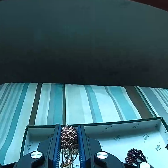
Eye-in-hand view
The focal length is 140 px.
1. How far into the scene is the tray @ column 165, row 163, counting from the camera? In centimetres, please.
23.8 cm.
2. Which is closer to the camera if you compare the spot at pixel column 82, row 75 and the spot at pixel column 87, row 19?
The spot at pixel column 87, row 19.
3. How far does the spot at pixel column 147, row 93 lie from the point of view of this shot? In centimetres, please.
49.0 cm.
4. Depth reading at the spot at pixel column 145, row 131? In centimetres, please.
31.5 cm.
